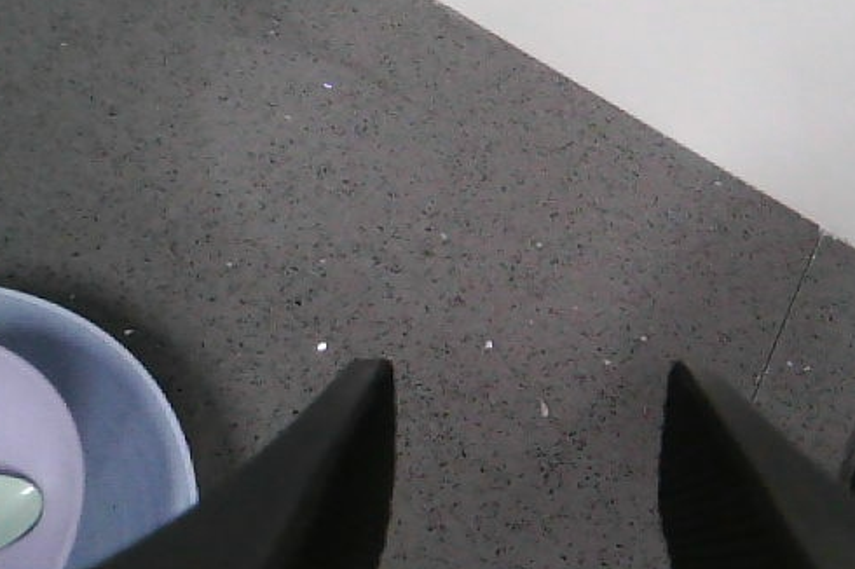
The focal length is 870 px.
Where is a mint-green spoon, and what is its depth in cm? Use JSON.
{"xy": [9, 501], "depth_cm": 33.6}
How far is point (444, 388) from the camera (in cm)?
42.0
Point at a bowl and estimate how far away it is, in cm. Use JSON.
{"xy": [142, 487], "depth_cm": 34.9}
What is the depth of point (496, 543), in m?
0.388
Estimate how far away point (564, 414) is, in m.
0.428
